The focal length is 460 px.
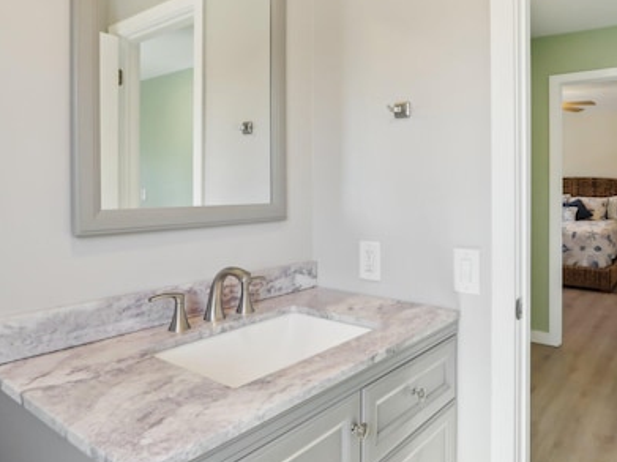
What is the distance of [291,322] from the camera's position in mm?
1435

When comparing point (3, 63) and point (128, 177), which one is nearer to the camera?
point (3, 63)

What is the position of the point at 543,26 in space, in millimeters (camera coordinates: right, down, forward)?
(1763, -1535, 3113)

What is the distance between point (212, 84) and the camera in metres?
1.41

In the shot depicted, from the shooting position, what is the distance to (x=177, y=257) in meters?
1.33

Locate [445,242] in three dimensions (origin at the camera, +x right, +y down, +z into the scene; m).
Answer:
(0.41, 0.03, 1.33)

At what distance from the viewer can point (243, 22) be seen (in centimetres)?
146

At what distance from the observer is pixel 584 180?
6599 millimetres

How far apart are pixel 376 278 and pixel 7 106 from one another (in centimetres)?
107

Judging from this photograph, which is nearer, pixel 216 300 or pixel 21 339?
pixel 21 339

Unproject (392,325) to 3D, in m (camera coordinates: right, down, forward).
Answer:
(0.23, 0.25, 1.22)

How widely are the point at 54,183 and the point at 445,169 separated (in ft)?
3.27

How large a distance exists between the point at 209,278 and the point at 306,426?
0.62 m

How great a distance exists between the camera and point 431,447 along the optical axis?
1.24 m

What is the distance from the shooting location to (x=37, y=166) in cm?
107

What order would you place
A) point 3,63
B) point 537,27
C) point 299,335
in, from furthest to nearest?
point 537,27 > point 299,335 > point 3,63

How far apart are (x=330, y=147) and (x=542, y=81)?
107 inches

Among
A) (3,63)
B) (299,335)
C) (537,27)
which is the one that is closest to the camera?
(3,63)

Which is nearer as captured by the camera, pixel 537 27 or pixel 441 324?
pixel 441 324

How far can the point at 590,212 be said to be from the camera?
6.03 meters

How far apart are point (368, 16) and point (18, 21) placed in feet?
3.13

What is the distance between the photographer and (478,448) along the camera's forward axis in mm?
1308

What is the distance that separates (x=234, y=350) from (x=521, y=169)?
3.01 ft
